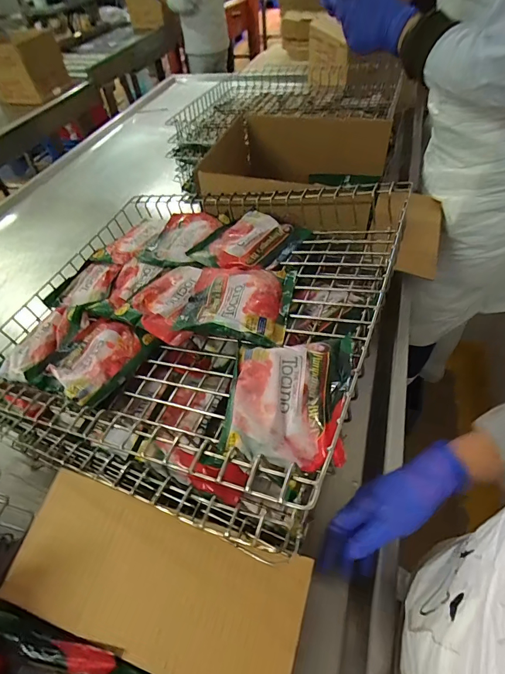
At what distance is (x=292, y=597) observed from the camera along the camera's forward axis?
0.329 m

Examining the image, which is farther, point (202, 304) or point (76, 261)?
point (76, 261)

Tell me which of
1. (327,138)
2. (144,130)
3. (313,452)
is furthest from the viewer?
(144,130)

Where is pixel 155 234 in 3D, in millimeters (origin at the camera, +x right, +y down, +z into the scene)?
(-170, -179, 642)

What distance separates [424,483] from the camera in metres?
0.364

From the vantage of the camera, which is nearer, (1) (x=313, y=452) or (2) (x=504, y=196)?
(1) (x=313, y=452)

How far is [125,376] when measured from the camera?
0.457 meters

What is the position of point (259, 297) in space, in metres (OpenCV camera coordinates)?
(0.008, -0.049, 0.453)

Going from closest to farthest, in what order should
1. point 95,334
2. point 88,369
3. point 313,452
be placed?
point 313,452
point 88,369
point 95,334

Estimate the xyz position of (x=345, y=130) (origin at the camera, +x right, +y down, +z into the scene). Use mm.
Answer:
(184, -409, 725)

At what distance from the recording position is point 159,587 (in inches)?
13.72

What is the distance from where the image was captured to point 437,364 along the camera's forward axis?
1263 mm

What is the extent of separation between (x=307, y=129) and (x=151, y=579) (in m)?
0.793

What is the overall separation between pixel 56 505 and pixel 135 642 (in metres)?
0.155

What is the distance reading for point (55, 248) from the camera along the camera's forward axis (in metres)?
0.979

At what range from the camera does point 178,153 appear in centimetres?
91.4

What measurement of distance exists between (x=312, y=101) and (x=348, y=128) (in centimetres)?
35.7

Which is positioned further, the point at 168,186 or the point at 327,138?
the point at 168,186

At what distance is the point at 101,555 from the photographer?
0.369 m

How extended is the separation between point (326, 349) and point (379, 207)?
417 mm

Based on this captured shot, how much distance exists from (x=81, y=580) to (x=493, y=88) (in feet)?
2.662

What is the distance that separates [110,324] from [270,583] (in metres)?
0.360

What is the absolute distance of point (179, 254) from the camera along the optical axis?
1.852 feet
